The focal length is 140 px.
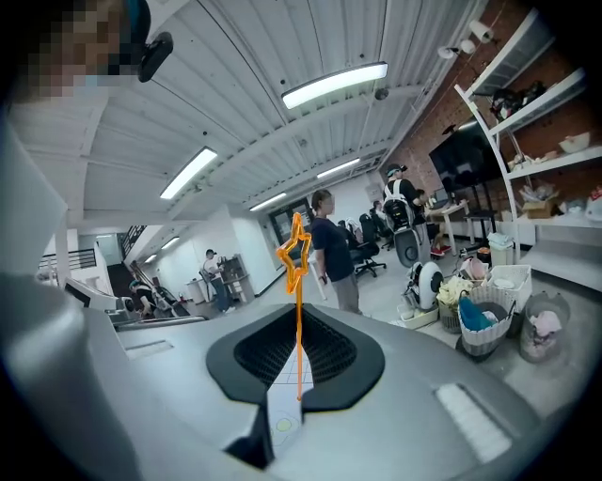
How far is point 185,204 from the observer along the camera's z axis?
256.2 centimetres

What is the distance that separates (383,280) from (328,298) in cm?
97.0

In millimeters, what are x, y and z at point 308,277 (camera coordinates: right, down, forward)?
(215, 1150, 3886)

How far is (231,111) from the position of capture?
130.0 cm

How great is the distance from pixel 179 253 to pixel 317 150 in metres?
5.844

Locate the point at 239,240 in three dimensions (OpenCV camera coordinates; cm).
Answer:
(-175.0, 12.1, 382.0)

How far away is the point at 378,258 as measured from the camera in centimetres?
313.0

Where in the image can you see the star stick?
[296,283]

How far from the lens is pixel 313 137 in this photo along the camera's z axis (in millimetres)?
2449

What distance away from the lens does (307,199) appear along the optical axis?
15.540 ft

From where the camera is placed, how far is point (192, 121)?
1158 mm

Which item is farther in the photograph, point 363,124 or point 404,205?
point 363,124

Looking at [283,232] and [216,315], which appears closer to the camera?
[216,315]

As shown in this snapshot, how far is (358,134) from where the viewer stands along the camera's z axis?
8.892 feet

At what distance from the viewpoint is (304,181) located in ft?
13.967

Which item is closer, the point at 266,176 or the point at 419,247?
the point at 419,247

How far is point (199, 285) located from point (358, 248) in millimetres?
4621

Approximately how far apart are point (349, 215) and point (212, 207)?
4233mm
